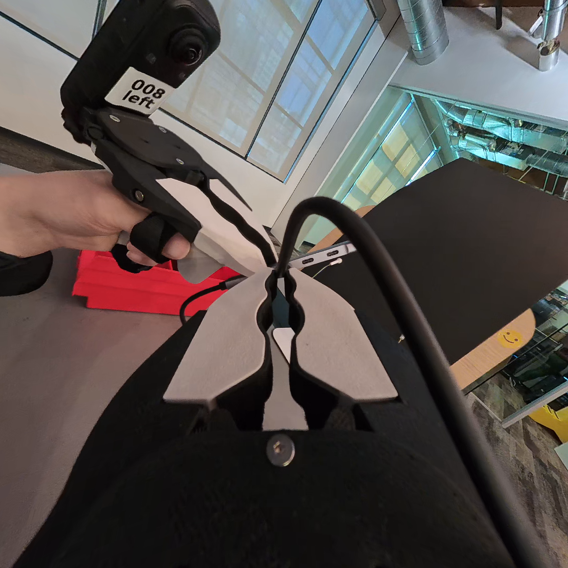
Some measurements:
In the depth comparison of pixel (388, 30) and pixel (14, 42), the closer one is pixel (14, 42).
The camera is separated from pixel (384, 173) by 4.54 meters.
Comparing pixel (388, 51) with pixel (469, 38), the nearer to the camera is pixel (469, 38).
